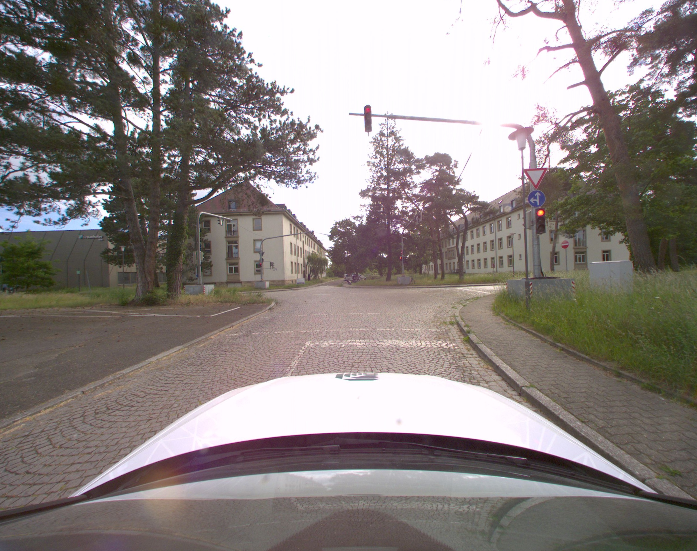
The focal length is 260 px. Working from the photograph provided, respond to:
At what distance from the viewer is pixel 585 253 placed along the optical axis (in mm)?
42441

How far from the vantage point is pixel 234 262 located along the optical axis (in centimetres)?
4216

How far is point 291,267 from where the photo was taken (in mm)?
47878

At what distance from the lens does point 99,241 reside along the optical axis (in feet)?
138

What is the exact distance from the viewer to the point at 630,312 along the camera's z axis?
14.1ft

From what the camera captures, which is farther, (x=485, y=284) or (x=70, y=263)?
(x=70, y=263)

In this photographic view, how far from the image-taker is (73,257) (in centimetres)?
4227

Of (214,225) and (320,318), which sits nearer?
(320,318)

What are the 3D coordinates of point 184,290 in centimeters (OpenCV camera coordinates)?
(-1169, 117, 1804)

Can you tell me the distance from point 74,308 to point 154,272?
3.88 meters

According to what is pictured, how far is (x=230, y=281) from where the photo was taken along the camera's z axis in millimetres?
42130

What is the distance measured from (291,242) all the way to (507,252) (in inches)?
1578

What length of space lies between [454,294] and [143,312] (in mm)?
17144

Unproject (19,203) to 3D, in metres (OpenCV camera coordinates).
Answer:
(-11.22, -2.34, 8.77)

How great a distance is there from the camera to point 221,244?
42.2 meters

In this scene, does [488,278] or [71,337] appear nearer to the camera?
[71,337]

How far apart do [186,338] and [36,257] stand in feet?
132

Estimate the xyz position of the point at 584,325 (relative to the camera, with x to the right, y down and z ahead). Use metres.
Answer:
(4.04, 0.88, 4.56)

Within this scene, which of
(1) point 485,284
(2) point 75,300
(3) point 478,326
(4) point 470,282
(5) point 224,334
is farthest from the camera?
(4) point 470,282

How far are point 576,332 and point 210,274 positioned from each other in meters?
46.5

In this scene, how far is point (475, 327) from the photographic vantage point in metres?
6.74

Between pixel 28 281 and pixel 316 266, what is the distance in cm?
4270

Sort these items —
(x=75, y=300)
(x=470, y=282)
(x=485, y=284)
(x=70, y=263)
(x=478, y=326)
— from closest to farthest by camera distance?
(x=478, y=326), (x=75, y=300), (x=485, y=284), (x=470, y=282), (x=70, y=263)
